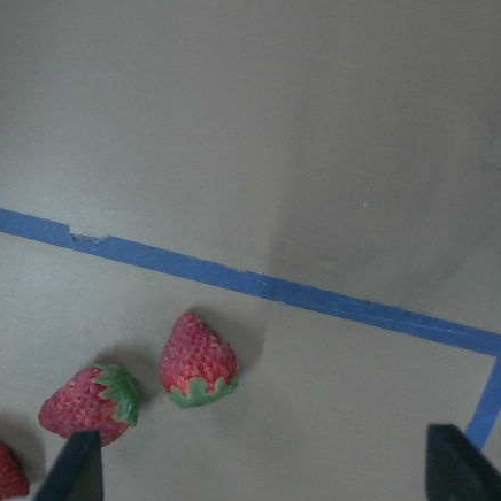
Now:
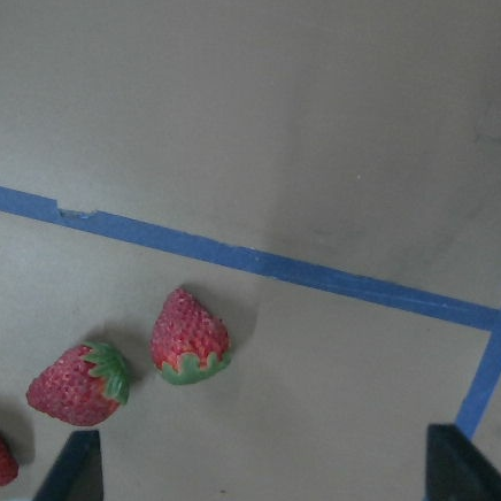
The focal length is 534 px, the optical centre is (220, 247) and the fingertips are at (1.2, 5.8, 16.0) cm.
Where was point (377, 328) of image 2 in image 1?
[383, 352]
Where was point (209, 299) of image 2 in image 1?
[217, 323]
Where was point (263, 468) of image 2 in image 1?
[270, 488]
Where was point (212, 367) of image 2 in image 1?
[219, 391]
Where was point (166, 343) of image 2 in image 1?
[174, 367]
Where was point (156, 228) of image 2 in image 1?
[166, 253]
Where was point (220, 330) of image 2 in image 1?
[227, 355]
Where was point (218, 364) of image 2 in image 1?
[225, 388]
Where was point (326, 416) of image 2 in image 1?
[332, 439]
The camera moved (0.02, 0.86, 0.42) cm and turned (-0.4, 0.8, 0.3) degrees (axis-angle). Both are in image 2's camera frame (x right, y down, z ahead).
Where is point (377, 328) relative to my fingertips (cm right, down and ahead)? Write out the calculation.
Match in image 1: (383, 352)
Lens distortion: small
Without the rotation = (383, 352) rotated by (0.4, -0.8, -0.3) degrees = (375, 347)
Disparity in y = 347 - 328 = 19 px
Pixels from centre = 347 - 247 = 100 px
Depth = (focal length * move down - pixels from centre * move ahead) / disparity = (534 * 0.86 - 100 * 0.42) / 19 = (459.24 - 42) / 19 = 417.24 / 19 = 22.0 cm
Right of the camera = (x - centre x) * depth / focal length = (377 - 220) * 22.0 / 534 = 6.5 cm
Down from the camera = (y - centre y) * depth / focal length = (328 - 247) * 22.0 / 534 = 3.3 cm
From the fingertips = (right, down, depth) - fingertips = (6.5, 3.3, 22.0) - (1.2, 5.8, 16.0) = (5.3, -2.5, 6.0) cm
If I closed now, would that point be between the fingertips? no
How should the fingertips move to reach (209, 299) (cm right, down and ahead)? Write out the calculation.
Match in image 1: (217, 323)
Lens distortion: small
Without the rotation = (217, 323) rotated by (0.4, -0.8, -0.3) degrees = (210, 319)
Disparity in y = 319 - 299 = 20 px
Pixels from centre = 319 - 247 = 72 px
Depth = (focal length * move down - pixels from centre * move ahead) / disparity = (534 * 0.86 - 72 * 0.42) / 20 = (459.24 - 30.24) / 20 = 429 / 20 = 21.4 cm
Right of the camera = (x - centre x) * depth / focal length = (209 - 220) * 21.4 / 534 = -0.4 cm
Down from the camera = (y - centre y) * depth / focal length = (299 - 247) * 21.4 / 534 = 2.1 cm
From the fingertips = (right, down, depth) - fingertips = (-0.4, 2.1, 21.4) - (1.2, 5.8, 16.0) = (-1.6, -3.7, 5.4) cm
If I closed now, would that point be between the fingertips? no
